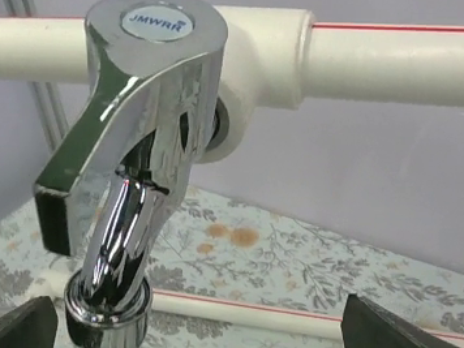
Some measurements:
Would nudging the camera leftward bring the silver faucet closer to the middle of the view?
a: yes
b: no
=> a
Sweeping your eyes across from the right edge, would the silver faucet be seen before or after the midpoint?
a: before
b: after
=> b
